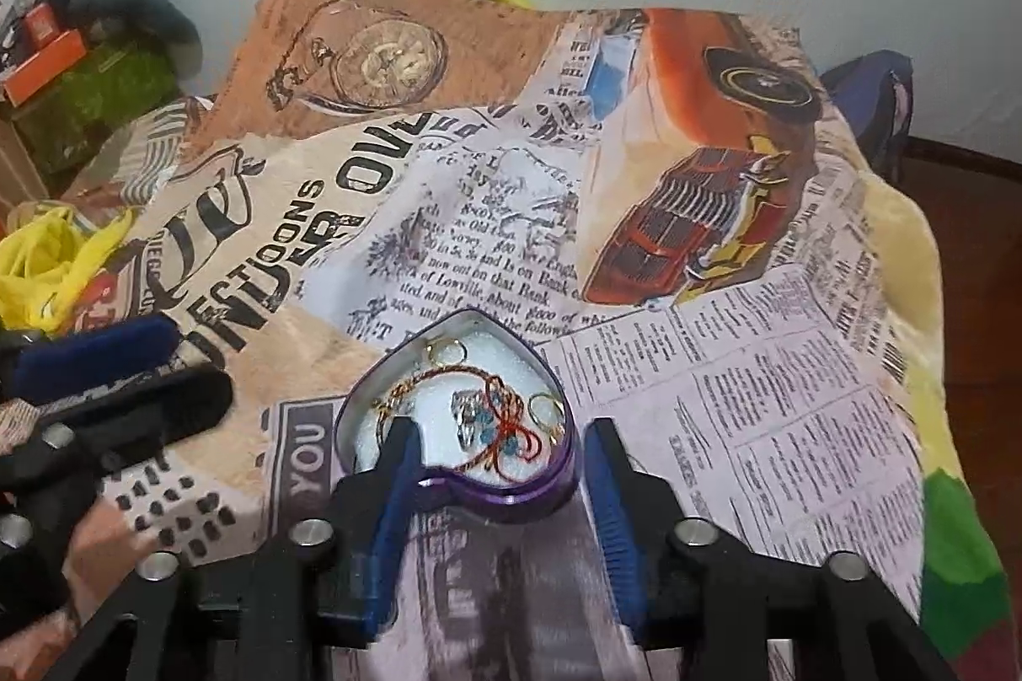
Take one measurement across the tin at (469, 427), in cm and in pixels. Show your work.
True size ≈ 8.8 cm
Edges: (418, 512), (523, 341)
Size in the image = √((523 - 418)² + (512 - 341)²) = 201 px
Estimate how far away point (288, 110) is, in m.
0.482
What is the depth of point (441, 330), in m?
0.249
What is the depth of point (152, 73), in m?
1.297
